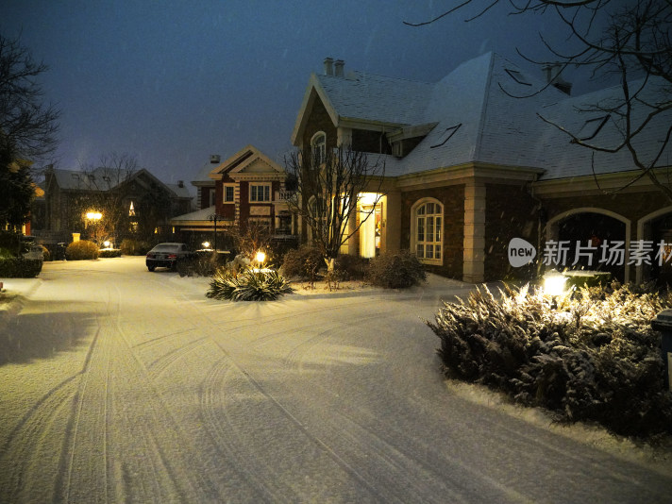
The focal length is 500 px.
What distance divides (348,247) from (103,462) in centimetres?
1758

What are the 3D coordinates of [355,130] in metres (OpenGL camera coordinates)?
(0.83, 5.17, -21.12)

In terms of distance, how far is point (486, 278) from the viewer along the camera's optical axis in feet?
55.6

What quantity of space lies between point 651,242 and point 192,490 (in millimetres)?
15346

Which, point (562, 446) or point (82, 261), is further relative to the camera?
point (82, 261)

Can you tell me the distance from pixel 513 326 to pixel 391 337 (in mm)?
3118

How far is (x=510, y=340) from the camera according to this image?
533 centimetres

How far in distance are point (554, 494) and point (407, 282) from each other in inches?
461

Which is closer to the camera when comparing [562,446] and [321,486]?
[321,486]

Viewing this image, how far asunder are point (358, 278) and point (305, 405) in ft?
38.7

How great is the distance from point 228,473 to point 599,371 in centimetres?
328

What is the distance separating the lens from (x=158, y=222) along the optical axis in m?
44.8

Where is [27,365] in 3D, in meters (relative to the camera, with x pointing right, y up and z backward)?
(-4.05, -1.49, -6.55)

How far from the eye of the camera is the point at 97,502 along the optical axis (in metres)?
3.29

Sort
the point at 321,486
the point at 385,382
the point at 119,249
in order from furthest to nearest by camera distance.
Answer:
the point at 119,249 > the point at 385,382 > the point at 321,486

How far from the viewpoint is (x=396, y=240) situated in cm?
1992

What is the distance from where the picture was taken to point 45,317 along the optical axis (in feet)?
33.9

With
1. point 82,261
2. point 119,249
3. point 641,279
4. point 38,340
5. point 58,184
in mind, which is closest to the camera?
point 38,340

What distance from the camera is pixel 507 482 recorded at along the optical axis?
3.55 meters

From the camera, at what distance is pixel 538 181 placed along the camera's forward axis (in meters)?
17.1

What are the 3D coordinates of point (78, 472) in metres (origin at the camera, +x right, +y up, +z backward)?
(-1.89, -1.62, -3.66)

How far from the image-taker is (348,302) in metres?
12.7

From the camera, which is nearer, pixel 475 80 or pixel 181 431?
pixel 181 431
